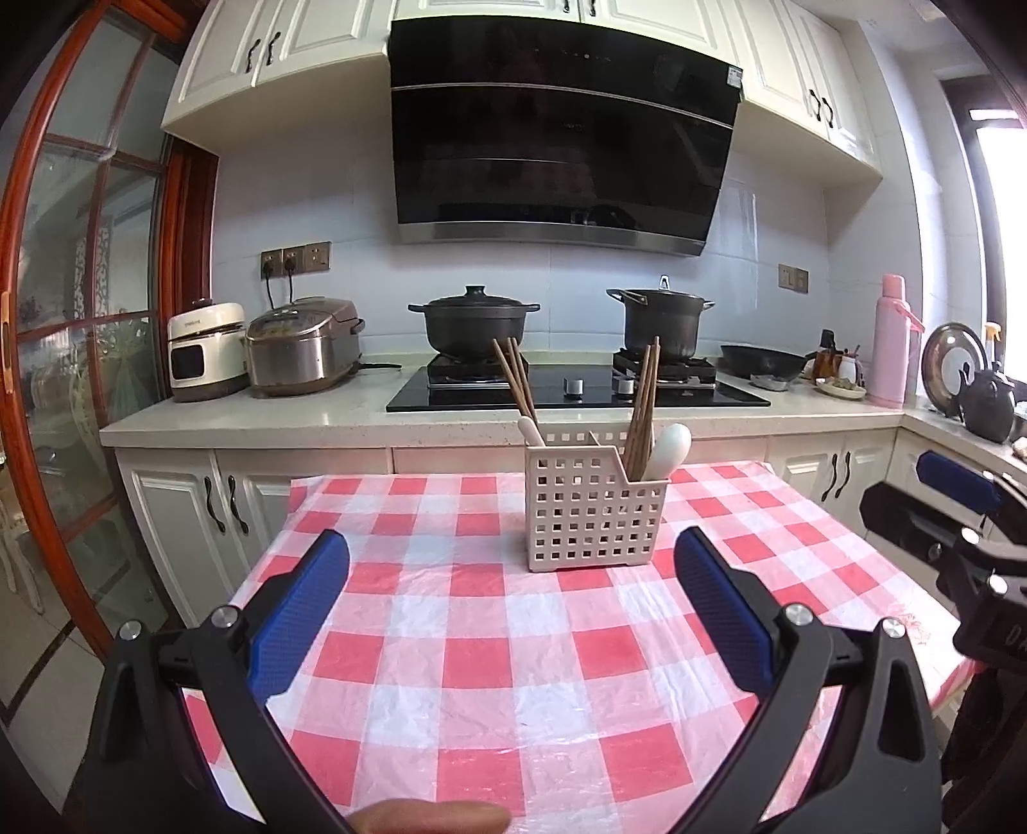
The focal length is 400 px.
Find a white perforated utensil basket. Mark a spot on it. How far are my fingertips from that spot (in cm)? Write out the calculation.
Where the fingertips would meet: pixel (511, 525), depth ≈ 13.1 cm
White perforated utensil basket: pixel (586, 516), depth ≈ 38.7 cm
Ahead = object depth - fingertip depth = 38.7 - 13.1 = 25.6 cm
Right of the fingertips ≈ 7.5 cm
Down from the fingertips ≈ 6.0 cm
Straight-line distance = √(ahead² + right² + down²) = √(25.6² + 7.5² + 6.0²) = 27.3 cm
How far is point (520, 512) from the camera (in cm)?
54.0
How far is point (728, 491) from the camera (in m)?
0.571
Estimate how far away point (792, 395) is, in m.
0.845
